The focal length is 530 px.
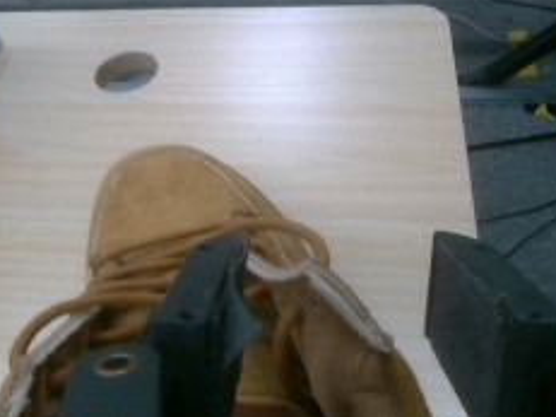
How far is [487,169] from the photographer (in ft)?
3.814

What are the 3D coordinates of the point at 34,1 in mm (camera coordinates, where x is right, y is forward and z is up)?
(-776, 1724, 660)

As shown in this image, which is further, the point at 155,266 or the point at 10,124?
the point at 10,124

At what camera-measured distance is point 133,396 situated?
61mm

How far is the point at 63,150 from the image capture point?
369 millimetres

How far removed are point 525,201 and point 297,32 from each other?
0.861m

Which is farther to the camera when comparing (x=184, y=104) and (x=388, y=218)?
(x=184, y=104)

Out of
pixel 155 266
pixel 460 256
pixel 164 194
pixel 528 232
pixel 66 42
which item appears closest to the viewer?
pixel 460 256

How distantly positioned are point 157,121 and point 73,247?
0.110m

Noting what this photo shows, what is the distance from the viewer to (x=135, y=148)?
1.188ft

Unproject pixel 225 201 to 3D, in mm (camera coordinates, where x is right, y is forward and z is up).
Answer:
(-24, 238, 3)

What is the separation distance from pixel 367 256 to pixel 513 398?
21.9 centimetres

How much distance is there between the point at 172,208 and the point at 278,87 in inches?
7.04

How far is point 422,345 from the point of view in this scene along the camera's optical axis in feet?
0.839

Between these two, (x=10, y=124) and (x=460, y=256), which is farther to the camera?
(x=10, y=124)

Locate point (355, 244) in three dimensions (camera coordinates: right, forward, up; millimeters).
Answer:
(44, 296, -21)

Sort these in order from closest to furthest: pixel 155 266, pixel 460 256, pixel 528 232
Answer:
1. pixel 460 256
2. pixel 155 266
3. pixel 528 232

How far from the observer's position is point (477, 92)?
129.7cm

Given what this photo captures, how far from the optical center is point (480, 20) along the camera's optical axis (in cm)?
145.6

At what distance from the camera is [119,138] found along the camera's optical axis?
1.214ft

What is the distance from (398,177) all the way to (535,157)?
0.990 m

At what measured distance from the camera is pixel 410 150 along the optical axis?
335 mm
